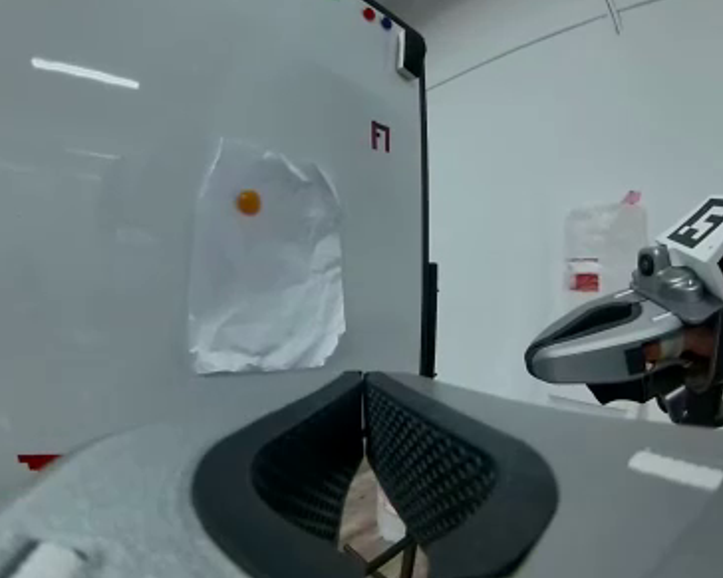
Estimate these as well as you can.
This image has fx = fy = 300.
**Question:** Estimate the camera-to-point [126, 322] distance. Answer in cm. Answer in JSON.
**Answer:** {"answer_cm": 29.9}

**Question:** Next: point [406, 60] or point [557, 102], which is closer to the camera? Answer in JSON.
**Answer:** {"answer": "point [406, 60]"}

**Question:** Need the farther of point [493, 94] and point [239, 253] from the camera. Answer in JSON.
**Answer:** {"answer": "point [493, 94]"}

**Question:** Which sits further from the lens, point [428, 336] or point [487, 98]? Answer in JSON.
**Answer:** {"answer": "point [487, 98]"}

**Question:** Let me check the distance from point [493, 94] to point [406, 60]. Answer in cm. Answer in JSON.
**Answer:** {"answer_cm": 103.0}

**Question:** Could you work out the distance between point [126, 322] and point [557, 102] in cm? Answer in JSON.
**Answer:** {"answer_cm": 156.2}

